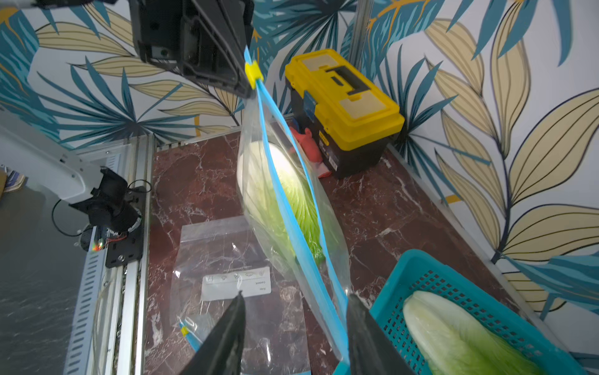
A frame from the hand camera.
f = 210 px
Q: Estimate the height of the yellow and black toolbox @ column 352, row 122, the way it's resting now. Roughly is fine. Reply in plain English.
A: I'd say 0.18m.
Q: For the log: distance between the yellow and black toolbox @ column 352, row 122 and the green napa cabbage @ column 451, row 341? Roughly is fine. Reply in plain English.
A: approx 0.39m
